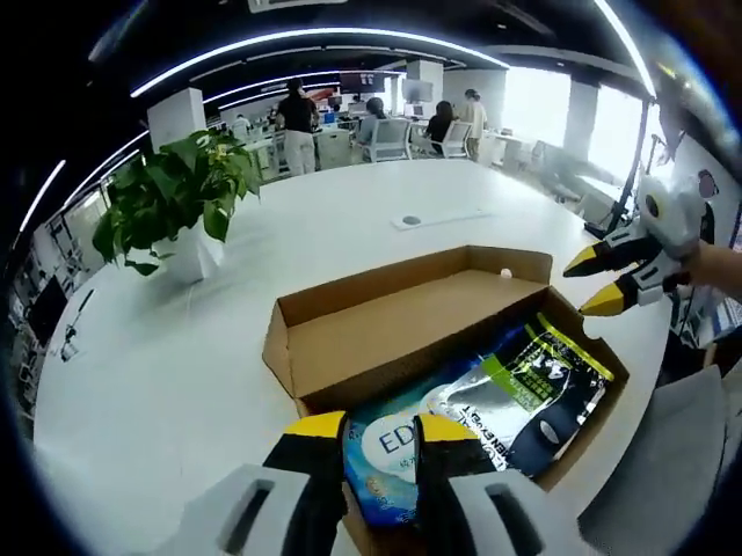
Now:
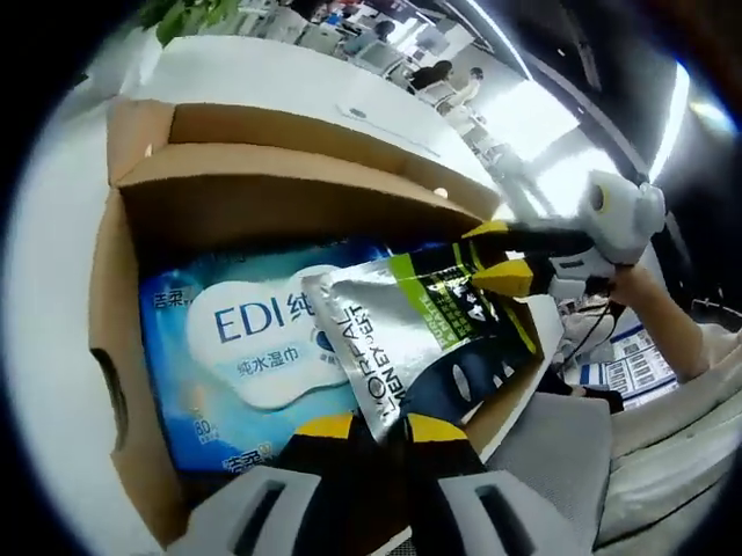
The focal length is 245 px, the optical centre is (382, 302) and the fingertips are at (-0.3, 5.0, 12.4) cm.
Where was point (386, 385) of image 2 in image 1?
[495, 450]
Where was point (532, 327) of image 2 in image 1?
[610, 354]
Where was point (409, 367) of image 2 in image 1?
[508, 435]
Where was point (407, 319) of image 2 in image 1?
[502, 402]
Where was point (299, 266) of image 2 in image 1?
[424, 392]
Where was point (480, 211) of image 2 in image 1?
[541, 277]
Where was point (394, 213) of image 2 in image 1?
[474, 332]
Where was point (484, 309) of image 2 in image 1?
[561, 367]
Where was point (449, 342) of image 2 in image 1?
[535, 406]
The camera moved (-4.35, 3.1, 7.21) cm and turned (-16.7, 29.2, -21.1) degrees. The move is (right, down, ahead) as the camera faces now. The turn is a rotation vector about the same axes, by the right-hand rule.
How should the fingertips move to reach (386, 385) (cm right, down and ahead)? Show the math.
Same point in image 1: (495, 450)
Lens distortion: too large to triangulate
Depth ≈ 12.7 cm
Right of the camera ≈ 0.2 cm
Down from the camera ≈ 4.5 cm
From the fingertips = (right, down, depth) − fingertips = (0.2, 4.5, 12.7) − (-0.3, 5.0, 12.4) = (0.5, -0.5, 0.3) cm
Between the fingers? yes
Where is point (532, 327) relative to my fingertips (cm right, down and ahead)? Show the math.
Same point in image 1: (610, 354)
Lens distortion: too large to triangulate
Depth ≈ 20.6 cm
Right of the camera ≈ 14.6 cm
Down from the camera ≈ 2.4 cm
From the fingertips = (right, down, depth) − fingertips = (14.6, 2.4, 20.6) − (-0.3, 5.0, 12.4) = (14.9, -2.6, 8.2) cm
Between the fingers? no
